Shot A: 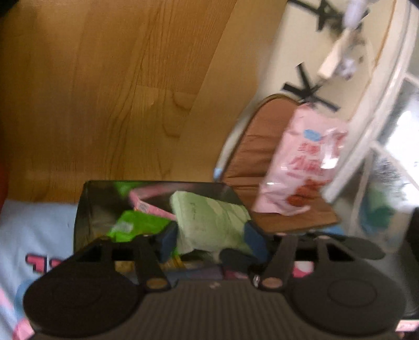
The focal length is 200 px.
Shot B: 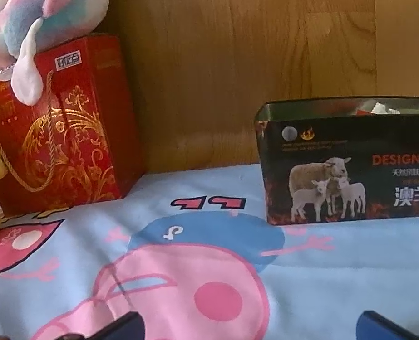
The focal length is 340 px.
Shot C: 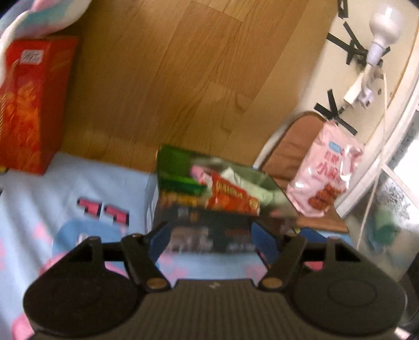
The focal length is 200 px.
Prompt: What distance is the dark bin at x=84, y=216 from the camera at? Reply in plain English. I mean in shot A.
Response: Measured from the camera, the dark bin at x=84, y=216 is 16.6 centimetres away.

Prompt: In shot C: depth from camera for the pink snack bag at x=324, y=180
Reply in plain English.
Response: The distance from the camera to the pink snack bag at x=324, y=180 is 39.7 centimetres.

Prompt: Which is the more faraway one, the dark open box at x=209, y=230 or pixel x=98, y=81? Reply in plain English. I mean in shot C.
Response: Of the pair the dark open box at x=209, y=230 and pixel x=98, y=81, the one farther out is pixel x=98, y=81.

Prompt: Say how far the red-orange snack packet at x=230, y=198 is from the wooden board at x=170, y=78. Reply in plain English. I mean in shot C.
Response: The 3D distance between the red-orange snack packet at x=230, y=198 and the wooden board at x=170, y=78 comes to 21.5 centimetres.

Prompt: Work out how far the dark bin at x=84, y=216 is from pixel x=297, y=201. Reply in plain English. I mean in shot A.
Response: The actual distance between the dark bin at x=84, y=216 and pixel x=297, y=201 is close to 38.3 centimetres.

